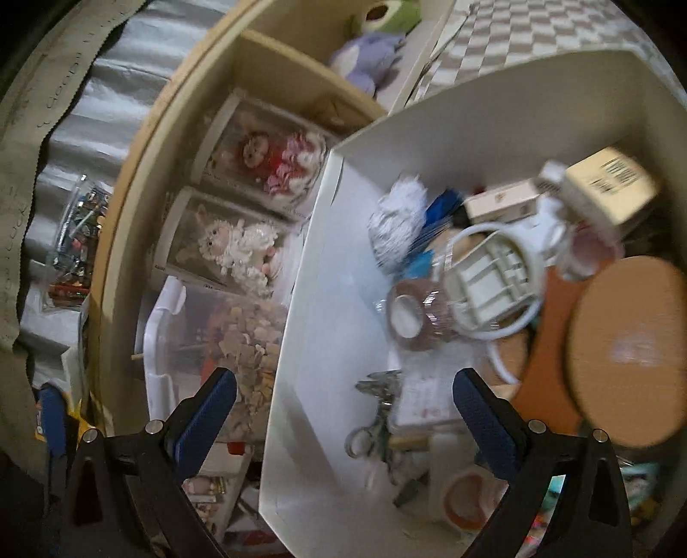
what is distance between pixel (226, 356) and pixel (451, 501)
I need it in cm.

Pixel (451, 501) lies at a distance from pixel (226, 356) of about 20.1 cm.

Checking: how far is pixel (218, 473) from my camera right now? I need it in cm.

Pixel (218, 473) sits 39.7 cm from the camera.

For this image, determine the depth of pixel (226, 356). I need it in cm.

The range from the camera to pixel (226, 356) is 19.6 cm.

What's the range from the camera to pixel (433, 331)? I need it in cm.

From the lens, pixel (433, 331) is about 15.2 cm away.

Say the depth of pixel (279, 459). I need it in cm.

The distance between the lens and pixel (279, 459) is 16.0 cm.

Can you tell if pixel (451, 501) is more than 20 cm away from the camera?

no

